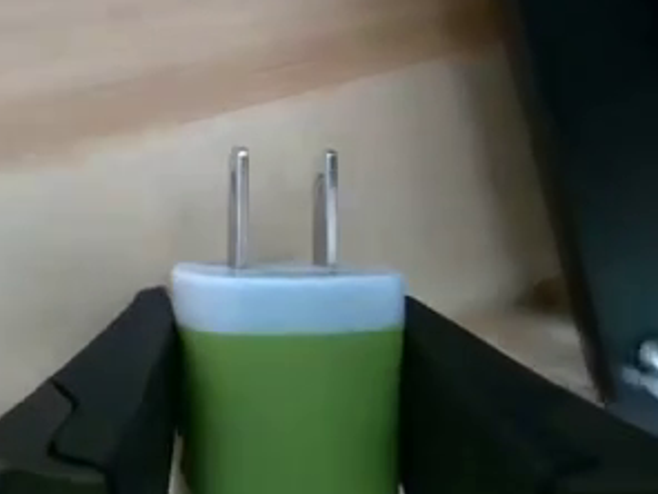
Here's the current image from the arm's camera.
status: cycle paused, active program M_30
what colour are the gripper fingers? Black
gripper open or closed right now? It's closed around an object, with the jaws held apart by its width.
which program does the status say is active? The active program is M_30.
How far off is the prongs at pixel (241,212) from whoever took this picture? Answer in cm. Just the number. 12.0
Along the viewing direction, how far away is the spot at pixel (554,12)? Answer in cm. Just the number. 11.7
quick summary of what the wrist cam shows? A black gripper is holding a green and white plug with two metal prongs over a light wood-toned surface, with a dark object on the right.
